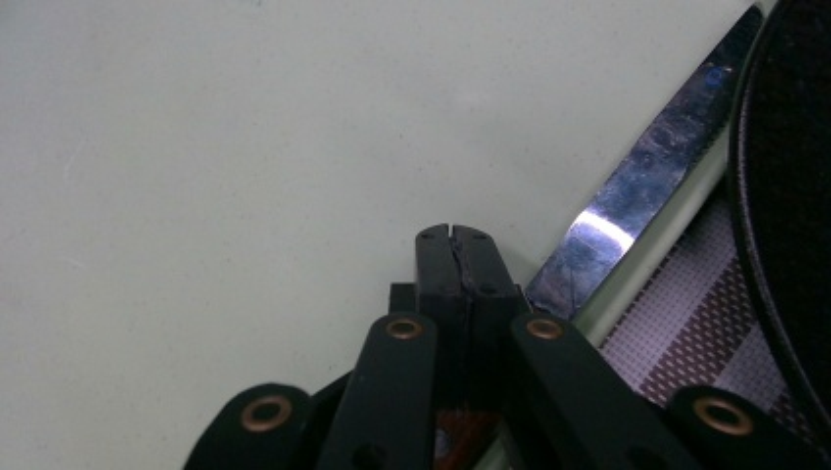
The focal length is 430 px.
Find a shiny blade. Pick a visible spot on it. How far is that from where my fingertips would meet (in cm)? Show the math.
Where the fingertips would meet: at (448, 259), depth ≈ 11.2 cm
Shiny blade: at (641, 185), depth ≈ 10.7 cm
Forward = object depth - fingertip depth = 10.7 - 11.2 = -0.5 cm
Right of the fingertips ≈ 4.8 cm
Down from the fingertips ≈ -1.9 cm
Distance = sqrt(forward^2 + right^2 + down^2) = sqrt((-0.5)^2 + 4.8^2 + (-1.9)^2) = 5.2 cm
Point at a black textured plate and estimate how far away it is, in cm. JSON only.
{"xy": [781, 145], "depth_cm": 8.9}
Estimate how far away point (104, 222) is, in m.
0.147
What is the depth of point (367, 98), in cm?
14.0
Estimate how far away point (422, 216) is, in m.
0.123
